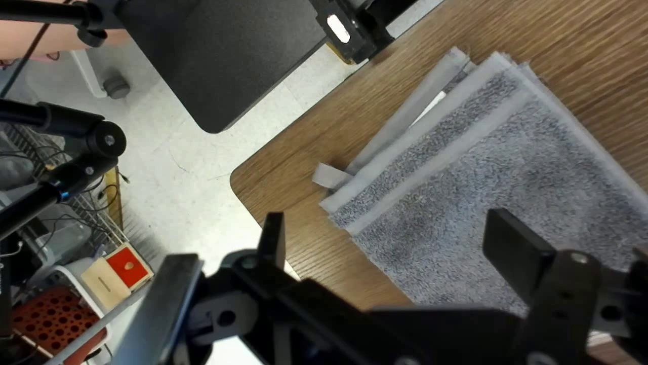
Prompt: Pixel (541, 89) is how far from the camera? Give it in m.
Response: ~0.228 meters

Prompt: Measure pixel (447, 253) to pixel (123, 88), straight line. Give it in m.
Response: ~1.244 meters

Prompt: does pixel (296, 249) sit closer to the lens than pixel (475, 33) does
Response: No

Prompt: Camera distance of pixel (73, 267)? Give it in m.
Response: ~1.219 meters

